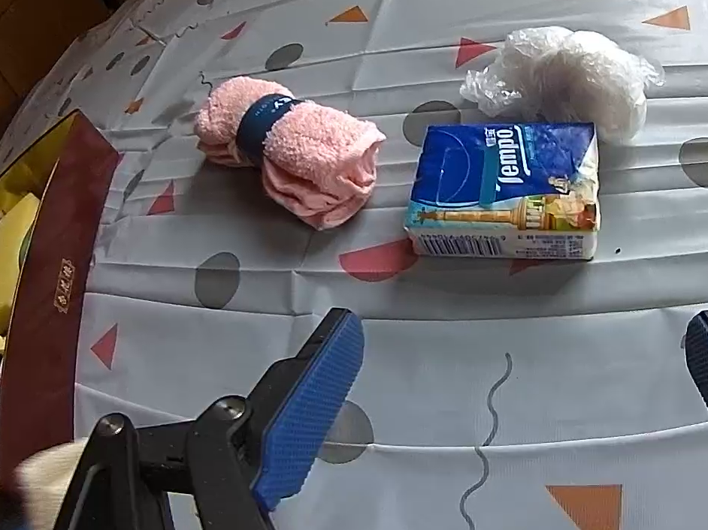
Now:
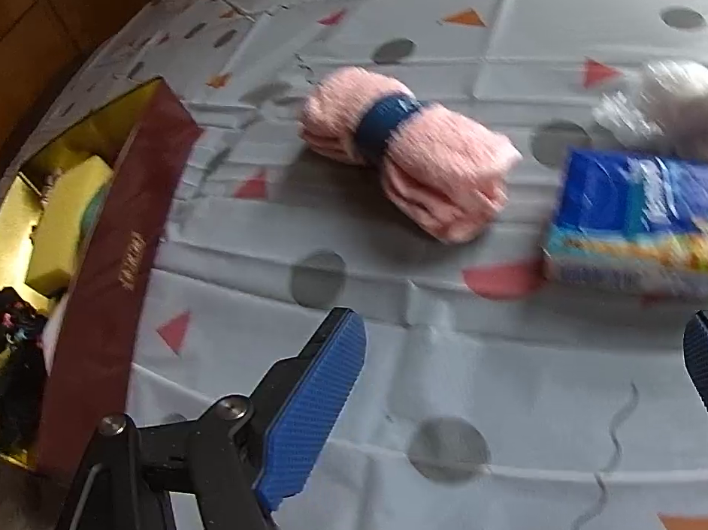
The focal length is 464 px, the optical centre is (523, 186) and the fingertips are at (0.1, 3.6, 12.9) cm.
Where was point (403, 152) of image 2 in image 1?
[275, 149]
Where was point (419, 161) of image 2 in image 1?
[288, 155]
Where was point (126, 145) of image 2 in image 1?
[50, 178]
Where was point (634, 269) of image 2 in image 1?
[492, 235]
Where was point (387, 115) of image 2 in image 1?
[262, 116]
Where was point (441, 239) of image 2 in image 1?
[318, 227]
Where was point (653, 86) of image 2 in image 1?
[512, 54]
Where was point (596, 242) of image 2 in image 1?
[450, 212]
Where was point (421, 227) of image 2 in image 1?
[299, 218]
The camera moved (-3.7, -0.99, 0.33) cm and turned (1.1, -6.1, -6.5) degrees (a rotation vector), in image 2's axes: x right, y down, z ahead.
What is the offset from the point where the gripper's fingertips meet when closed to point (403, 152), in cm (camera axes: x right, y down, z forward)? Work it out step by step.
Same point in image 1: (275, 149)
Lens distortion: too large to triangulate
Depth by eye ≈ 19.4 cm
Right of the camera ≈ -5.2 cm
Down from the camera ≈ -1.4 cm
From the fingertips = (right, down, depth) - fingertips = (-5.2, -1.4, 19.4) - (0.1, 3.6, 12.9) = (-5.3, -5.0, 6.5) cm
Between the fingers? no
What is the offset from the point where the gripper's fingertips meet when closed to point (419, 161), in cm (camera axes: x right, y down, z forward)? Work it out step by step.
Same point in image 1: (288, 155)
Lens distortion: too large to triangulate
Depth by eye ≈ 19.1 cm
Right of the camera = (x - centre x) × depth / focal length = (419 - 523) × 19.1 / 464 = -4.3 cm
Down from the camera = (y - centre y) × depth / focal length = (161 - 186) × 19.1 / 464 = -1.0 cm
From the fingertips = (right, down, depth) - fingertips = (-4.3, -1.0, 19.1) - (0.1, 3.6, 12.9) = (-4.4, -4.6, 6.2) cm
Between the fingers? no
